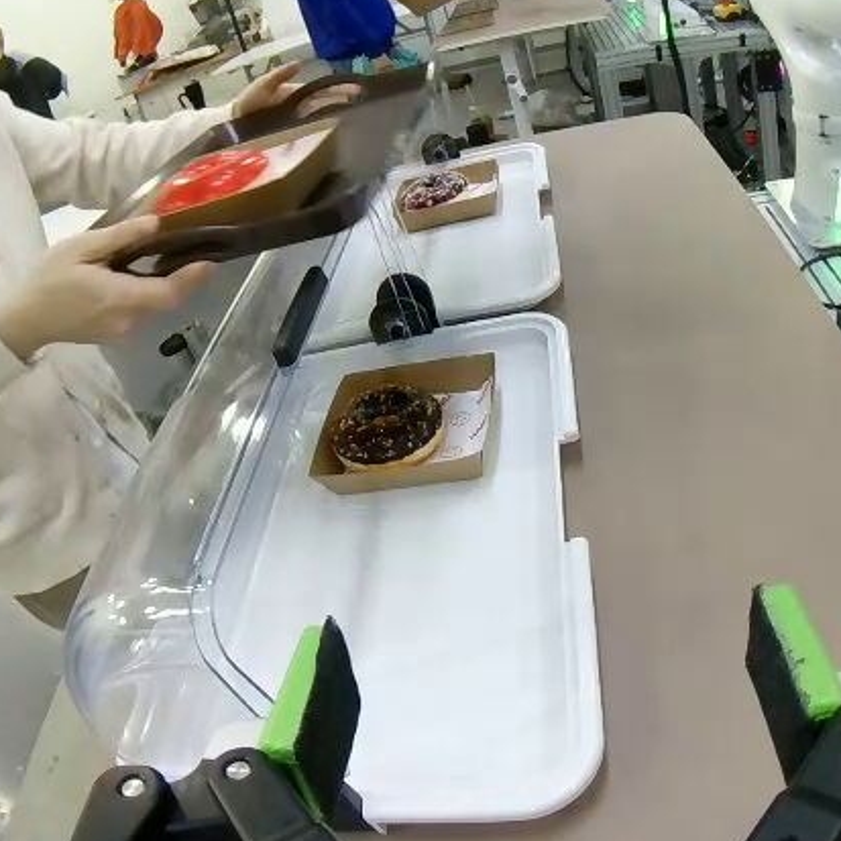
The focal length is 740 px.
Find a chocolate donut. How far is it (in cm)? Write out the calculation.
Location: (389, 426)
Opposite edges: (335, 432), (443, 422)
Span in pixels = sqrt((443 - 335)^2 + (432 - 422)^2) = 108 px
True span: about 9.0 cm
Depth = focal length * true span / span in pixels = 740 * 9.0 / 108 = 61.7 cm
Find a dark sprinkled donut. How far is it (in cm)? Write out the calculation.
Location: (434, 190)
Opposite edges: (405, 197), (468, 181)
Span in pixels = sqrt((468 - 405)^2 + (197 - 181)^2) = 65 px
True span: about 8.7 cm
Depth = focal length * true span / span in pixels = 740 * 8.7 / 65 = 99.0 cm
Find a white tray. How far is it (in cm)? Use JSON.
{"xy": [453, 587], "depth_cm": 48.3}
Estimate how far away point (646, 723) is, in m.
0.380
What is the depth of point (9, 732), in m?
1.500
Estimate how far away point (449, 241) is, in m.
0.884
